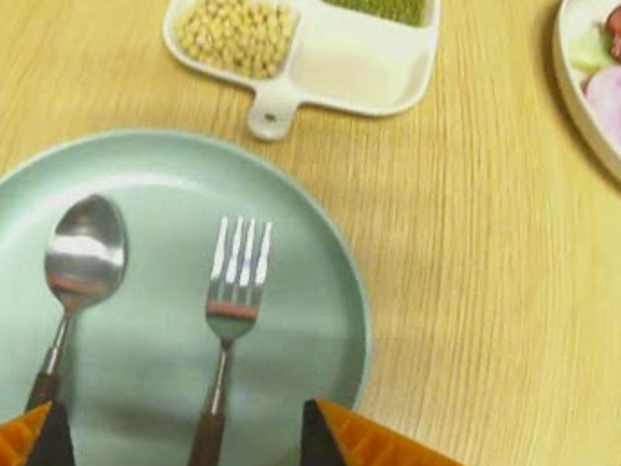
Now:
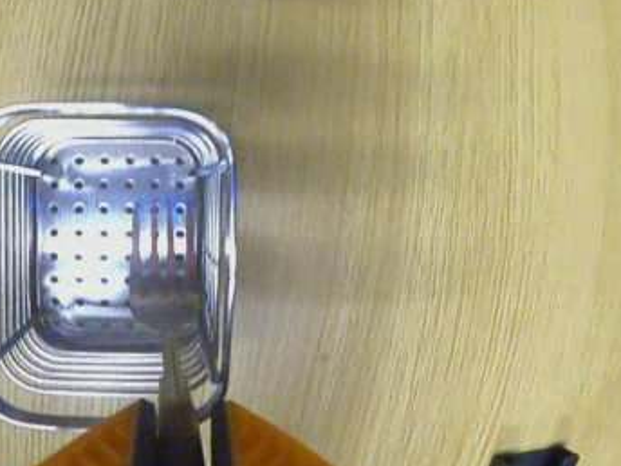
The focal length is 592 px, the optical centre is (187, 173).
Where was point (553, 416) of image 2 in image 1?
out of view
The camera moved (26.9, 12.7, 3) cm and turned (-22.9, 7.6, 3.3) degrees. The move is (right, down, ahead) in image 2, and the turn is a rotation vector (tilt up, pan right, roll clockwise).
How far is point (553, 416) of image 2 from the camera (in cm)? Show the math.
Match in image 1: out of view, so can't triangulate
Depth ≈ 26.7 cm
